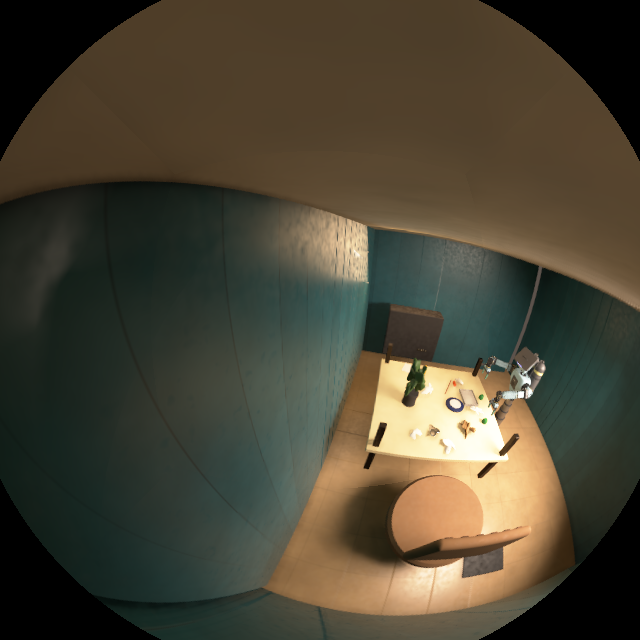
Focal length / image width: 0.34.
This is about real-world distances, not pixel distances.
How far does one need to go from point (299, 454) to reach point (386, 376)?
1.720 metres

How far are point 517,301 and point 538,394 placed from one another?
75.38 inches

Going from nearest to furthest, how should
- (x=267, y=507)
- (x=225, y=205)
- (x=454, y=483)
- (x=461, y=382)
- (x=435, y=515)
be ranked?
(x=225, y=205), (x=267, y=507), (x=435, y=515), (x=454, y=483), (x=461, y=382)

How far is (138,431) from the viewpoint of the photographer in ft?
0.689

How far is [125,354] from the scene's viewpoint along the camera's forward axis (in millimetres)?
199

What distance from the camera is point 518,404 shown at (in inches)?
105.81

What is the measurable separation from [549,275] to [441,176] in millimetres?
4917

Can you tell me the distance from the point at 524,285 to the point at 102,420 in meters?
5.257

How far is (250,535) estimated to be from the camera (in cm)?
55.4

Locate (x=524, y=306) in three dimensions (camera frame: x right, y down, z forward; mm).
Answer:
(4253, -281, 3035)

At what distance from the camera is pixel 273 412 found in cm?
68.5

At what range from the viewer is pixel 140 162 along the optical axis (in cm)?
11.6

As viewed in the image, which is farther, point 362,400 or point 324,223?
point 362,400

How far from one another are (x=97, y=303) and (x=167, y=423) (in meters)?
0.225

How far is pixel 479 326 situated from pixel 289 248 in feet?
14.706

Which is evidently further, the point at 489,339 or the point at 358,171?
the point at 489,339

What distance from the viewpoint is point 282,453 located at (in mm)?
820

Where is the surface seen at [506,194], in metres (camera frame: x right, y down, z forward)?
(0.239, -0.161, 0.168)

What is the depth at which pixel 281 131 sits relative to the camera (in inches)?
4.91

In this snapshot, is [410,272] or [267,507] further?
[410,272]

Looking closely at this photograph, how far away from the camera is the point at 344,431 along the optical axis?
2.665m

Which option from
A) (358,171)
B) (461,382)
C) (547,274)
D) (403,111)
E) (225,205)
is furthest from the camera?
(547,274)

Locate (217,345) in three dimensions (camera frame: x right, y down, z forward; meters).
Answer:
(-0.201, 0.050, 0.389)
